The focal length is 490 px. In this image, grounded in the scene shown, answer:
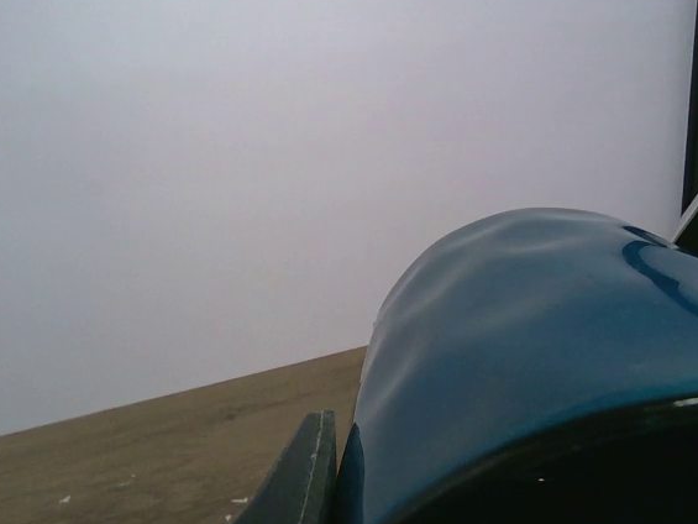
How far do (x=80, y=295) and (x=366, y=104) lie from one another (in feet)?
1.38

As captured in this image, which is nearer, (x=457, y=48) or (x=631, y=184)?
(x=457, y=48)

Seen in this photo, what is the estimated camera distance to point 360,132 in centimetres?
61.4

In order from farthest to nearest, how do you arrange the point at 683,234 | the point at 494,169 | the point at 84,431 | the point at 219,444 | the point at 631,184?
the point at 631,184 > the point at 494,169 > the point at 84,431 > the point at 219,444 > the point at 683,234

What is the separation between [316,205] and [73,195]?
284 mm

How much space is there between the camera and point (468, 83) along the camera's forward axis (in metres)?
0.63

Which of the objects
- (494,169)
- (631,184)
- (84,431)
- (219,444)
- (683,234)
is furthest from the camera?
(631,184)

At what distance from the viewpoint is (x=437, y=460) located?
0.06m

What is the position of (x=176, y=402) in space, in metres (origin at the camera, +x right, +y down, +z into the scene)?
(-0.223, 0.181, 0.623)

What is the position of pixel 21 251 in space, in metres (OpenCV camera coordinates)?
(-0.376, -0.012, 0.553)

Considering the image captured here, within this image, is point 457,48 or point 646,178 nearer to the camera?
point 457,48

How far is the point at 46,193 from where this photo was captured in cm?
54.3

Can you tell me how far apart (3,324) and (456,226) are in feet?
1.93

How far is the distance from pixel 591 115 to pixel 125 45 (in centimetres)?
61.6

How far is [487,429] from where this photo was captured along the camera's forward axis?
59 millimetres

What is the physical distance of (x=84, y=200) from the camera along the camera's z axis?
21.86 inches

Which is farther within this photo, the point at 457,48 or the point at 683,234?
the point at 457,48

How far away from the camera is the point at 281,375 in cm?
65.6

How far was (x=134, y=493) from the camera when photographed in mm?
471

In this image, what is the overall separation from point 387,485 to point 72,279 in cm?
61.2

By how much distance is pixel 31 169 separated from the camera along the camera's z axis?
532 millimetres

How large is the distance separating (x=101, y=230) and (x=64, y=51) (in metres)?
0.20

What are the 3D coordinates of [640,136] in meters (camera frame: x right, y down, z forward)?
(0.442, -0.190, 0.724)
